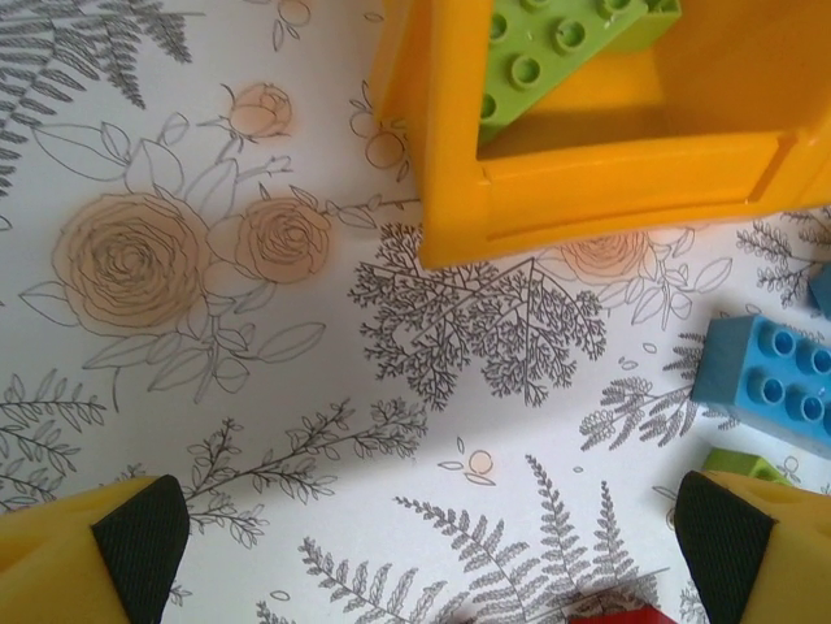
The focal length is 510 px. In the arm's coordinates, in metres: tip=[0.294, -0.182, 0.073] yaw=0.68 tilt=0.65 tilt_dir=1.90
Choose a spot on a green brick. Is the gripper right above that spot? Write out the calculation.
Green brick: pixel (722, 460)
Going straight down, the gripper lands at: (379, 459)
Error right in the image ≈ 0.115 m
Error up in the image ≈ -0.006 m
Image right, in the arm's axes = (cos(yaw), sin(yaw)) = (cos(0.68), sin(0.68)) = (0.778, 0.629)
Image up, in the arm's axes = (-sin(yaw), cos(yaw)) = (-0.629, 0.778)
Move = error right * image right + error up * image up = 0.115 * (0.778, 0.629) + (-0.006) * (-0.629, 0.778) = (0.093, 0.068) m
New position = tip + move = (0.294, -0.182) + (0.093, 0.068) = (0.387, -0.114) m
Length of the move = sqrt(0.093^2 + 0.068^2) = 0.115 m
Lined up (within 0.02 m)? 0.115 >= 0.02, so no
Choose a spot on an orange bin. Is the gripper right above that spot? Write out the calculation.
Orange bin: pixel (564, 176)
Going straight down, the gripper lands at: (379, 459)
Error right in the image ≈ 0.039 m
Error up in the image ≈ 0.072 m
Image right, in the arm's axes = (cos(yaw), sin(yaw)) = (cos(0.68), sin(0.68)) = (0.778, 0.629)
Image up, in the arm's axes = (-sin(yaw), cos(yaw)) = (-0.629, 0.778)
Move = error right * image right + error up * image up = 0.039 * (0.778, 0.629) + 0.072 * (-0.629, 0.778) = (-0.015, 0.081) m
New position = tip + move = (0.294, -0.182) + (-0.015, 0.081) = (0.279, -0.101) m
Length of the move = sqrt((-0.015)^2 + 0.081^2) = 0.082 m
Lined up (within 0.02 m)? 0.082 >= 0.02, so no
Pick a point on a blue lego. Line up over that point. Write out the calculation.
Blue lego: pixel (766, 376)
Going straight down, the gripper lands at: (379, 459)
Error right in the image ≈ 0.117 m
Error up in the image ≈ 0.022 m
Image right, in the arm's axes = (cos(yaw), sin(yaw)) = (cos(0.68), sin(0.68)) = (0.778, 0.629)
Image up, in the arm's axes = (-sin(yaw), cos(yaw)) = (-0.629, 0.778)
Move = error right * image right + error up * image up = 0.117 * (0.778, 0.629) + 0.022 * (-0.629, 0.778) = (0.077, 0.091) m
New position = tip + move = (0.294, -0.182) + (0.077, 0.091) = (0.371, -0.091) m
Length of the move = sqrt(0.077^2 + 0.091^2) = 0.119 m
Lined up to begin with (within 0.02 m)? 0.119 >= 0.02, so no
